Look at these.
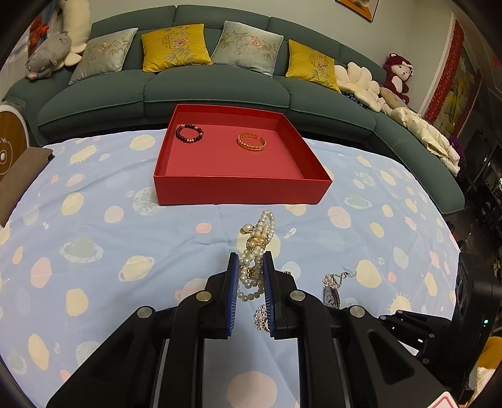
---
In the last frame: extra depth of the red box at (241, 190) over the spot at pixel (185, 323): 0.183 meters.
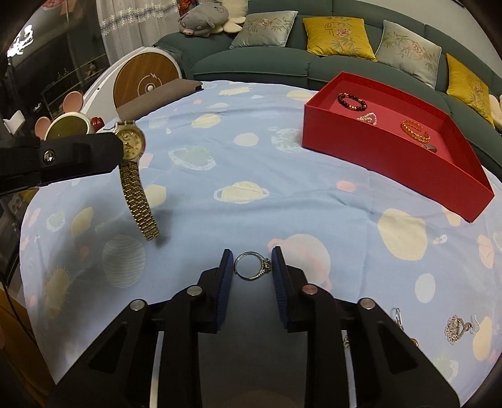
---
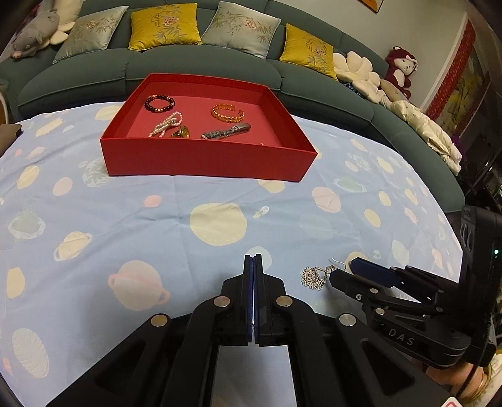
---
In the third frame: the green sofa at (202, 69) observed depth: 0.687 meters.
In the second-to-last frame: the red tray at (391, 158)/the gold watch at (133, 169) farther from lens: The red tray.
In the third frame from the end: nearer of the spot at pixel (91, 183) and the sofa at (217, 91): The spot at pixel (91, 183).
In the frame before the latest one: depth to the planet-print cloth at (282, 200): 0.156 meters.
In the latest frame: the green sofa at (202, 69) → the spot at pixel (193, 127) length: 0.617 meters.
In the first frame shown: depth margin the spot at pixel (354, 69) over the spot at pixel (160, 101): 0.470 meters.
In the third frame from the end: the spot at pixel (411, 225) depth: 0.332 meters.
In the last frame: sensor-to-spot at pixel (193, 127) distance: 0.280 meters.
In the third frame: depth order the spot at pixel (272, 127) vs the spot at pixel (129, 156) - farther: The spot at pixel (272, 127).
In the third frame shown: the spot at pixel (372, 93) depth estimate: 1.146 meters.
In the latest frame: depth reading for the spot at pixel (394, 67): 1.330 meters.
